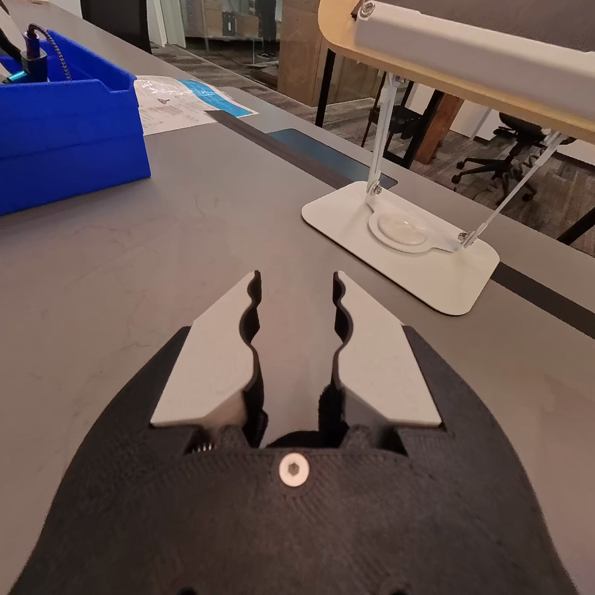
I need the depth offset of the spot at pixel column 492, row 338 relative to the spot at pixel column 428, row 553, please. (Unit: cm) 19.9 centimetres
Which is farther from the spot the photo was taken from, the spot at pixel column 545, row 68 or the spot at pixel column 468, row 319? The spot at pixel column 468, row 319
Which is nearer to us in this shot, the spot at pixel column 137, row 154 or the spot at pixel column 69, row 110? The spot at pixel column 69, row 110
what depth is the spot at pixel column 390, row 111 at
(Unit: cm) 26.3 centimetres
